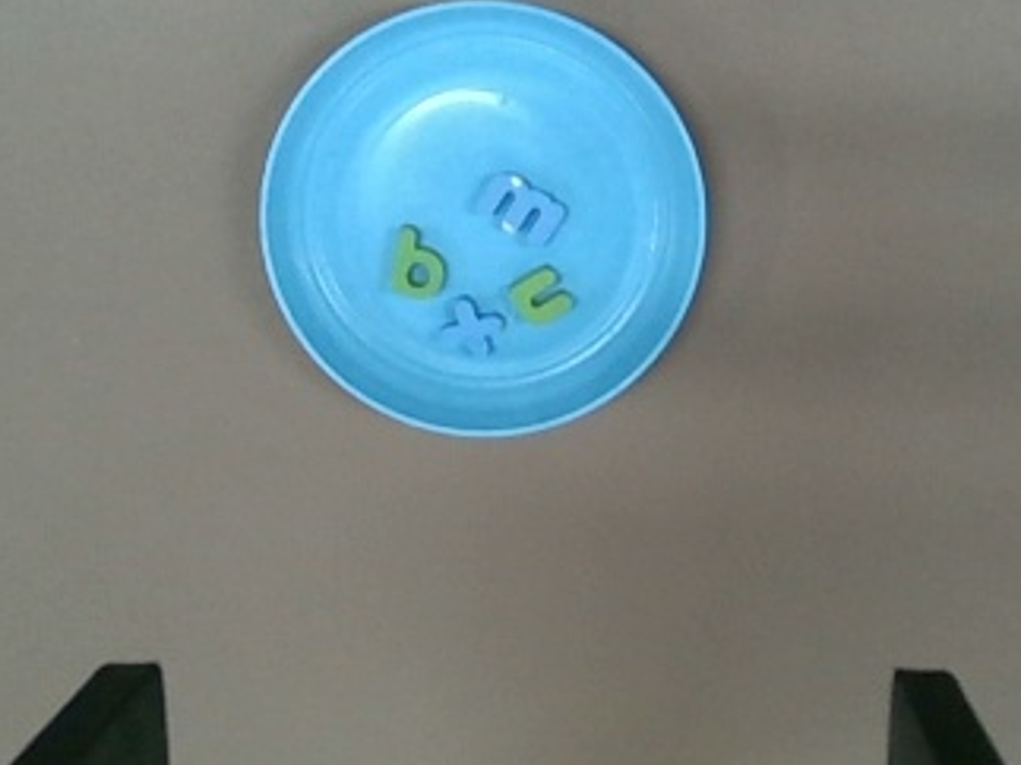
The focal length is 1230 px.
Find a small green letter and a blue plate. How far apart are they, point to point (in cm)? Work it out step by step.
Small green letter: at (421, 270), depth ≈ 57.5 cm
Blue plate: at (485, 191), depth ≈ 56.9 cm
Difference across the image ≈ 4.7 cm
Depth difference = 57.5 - 56.9 = 0.6 cm
Straight-line distance = √(difference across the image² + depth difference²) = √(4.7² + 0.6²) = 4.7 cm
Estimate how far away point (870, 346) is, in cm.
60.4
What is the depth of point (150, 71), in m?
0.56
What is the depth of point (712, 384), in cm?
60.3
